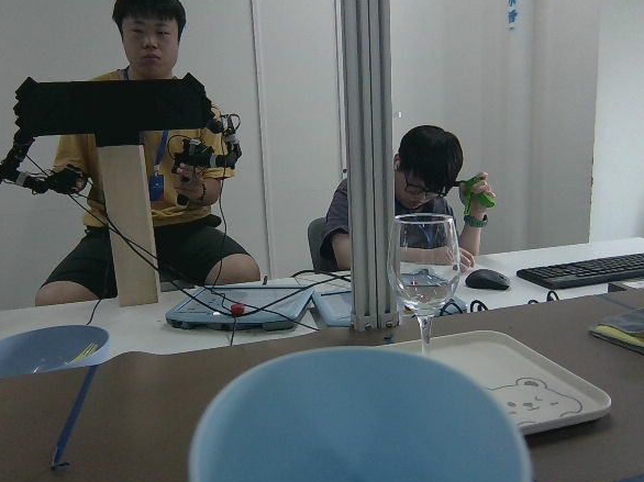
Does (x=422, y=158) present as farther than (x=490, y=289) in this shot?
Yes

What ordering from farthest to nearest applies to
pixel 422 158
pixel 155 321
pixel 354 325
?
pixel 422 158, pixel 155 321, pixel 354 325

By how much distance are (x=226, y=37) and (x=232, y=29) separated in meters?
0.050

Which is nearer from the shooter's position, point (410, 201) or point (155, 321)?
point (155, 321)

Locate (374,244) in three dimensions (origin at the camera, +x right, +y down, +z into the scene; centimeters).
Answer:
(7.4, 0.5, 72.8)

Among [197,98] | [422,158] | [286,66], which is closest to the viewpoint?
[197,98]

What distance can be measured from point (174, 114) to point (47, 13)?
1493 millimetres

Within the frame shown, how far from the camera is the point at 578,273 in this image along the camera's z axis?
4.195 feet

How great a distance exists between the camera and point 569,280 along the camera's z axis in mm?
1233

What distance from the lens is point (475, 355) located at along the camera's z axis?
2.156 ft

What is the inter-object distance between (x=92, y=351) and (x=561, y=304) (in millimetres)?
762

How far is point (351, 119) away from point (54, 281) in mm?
1067

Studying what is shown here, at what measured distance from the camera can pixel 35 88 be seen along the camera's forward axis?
3.689 ft

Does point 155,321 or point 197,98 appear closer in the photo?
point 155,321

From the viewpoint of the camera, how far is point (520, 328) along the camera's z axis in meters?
0.741

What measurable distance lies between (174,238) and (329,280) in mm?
601

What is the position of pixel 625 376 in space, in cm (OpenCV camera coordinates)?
(34.7, 15.4, 58.9)

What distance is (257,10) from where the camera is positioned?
245.2 cm

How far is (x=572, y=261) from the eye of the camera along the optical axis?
1522 millimetres

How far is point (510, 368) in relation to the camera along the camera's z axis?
0.617 metres

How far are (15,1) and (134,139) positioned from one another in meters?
1.537

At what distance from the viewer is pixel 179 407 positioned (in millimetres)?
567

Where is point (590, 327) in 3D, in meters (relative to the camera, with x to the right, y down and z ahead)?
(0.376, 0.122, 0.723)
